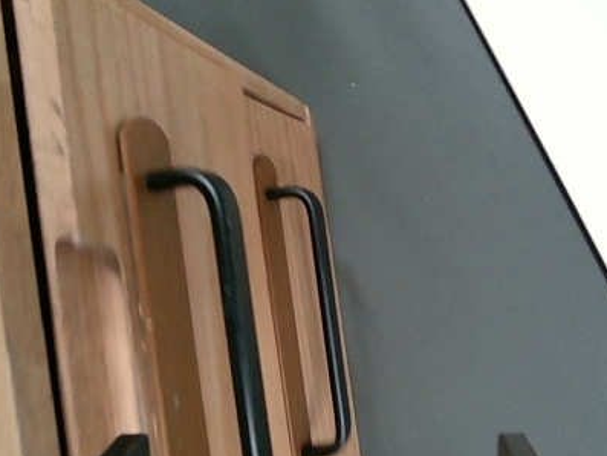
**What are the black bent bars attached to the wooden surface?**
They are handles.

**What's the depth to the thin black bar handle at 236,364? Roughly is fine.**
Seen from the camera, the thin black bar handle at 236,364 lies at a depth of 9 inches.

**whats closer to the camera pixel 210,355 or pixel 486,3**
Of pixel 210,355 and pixel 486,3, the camera is closer to pixel 210,355.

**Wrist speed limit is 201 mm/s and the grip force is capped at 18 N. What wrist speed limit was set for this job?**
201 mm/s

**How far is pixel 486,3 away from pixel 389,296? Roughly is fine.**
The distance separating pixel 486,3 and pixel 389,296 is roughly 10 inches.

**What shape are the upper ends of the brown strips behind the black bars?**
Their upper ends are rounded.

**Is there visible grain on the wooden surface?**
Yes, there is.

